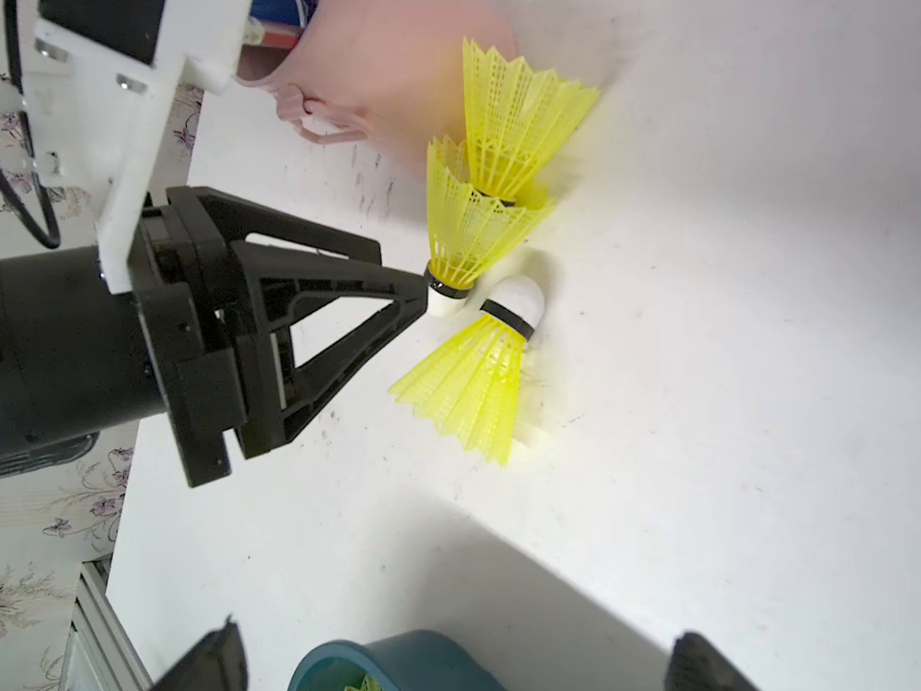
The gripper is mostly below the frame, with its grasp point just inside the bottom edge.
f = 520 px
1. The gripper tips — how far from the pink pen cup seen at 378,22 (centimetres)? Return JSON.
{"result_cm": 21}
